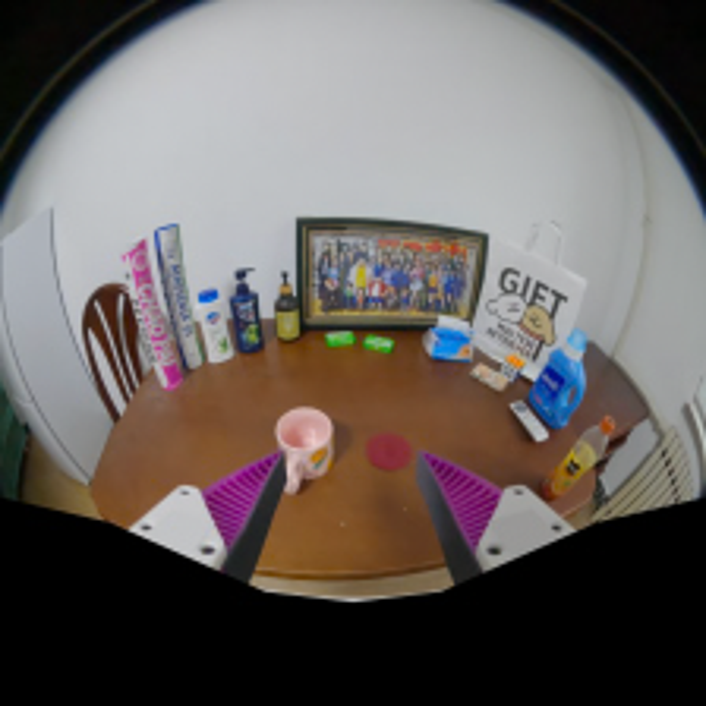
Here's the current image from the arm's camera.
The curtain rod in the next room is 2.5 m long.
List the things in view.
There is a wooden table with a mug, a red disc, several bottles, a framed group photo, a white gift bag, two small green packs, a blue and white pack and two long boxes, plus a chair and the gripper's fingers.

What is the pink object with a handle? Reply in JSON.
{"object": "mug"}

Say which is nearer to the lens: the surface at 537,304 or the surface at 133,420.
surface at 133,420

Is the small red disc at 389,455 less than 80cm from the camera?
Yes

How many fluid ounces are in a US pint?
There are 16 US fluid ounces in a US pint.

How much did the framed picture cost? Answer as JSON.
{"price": null, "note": "can't tell from the photo"}

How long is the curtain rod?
The curtain rod is 2.5 m long.

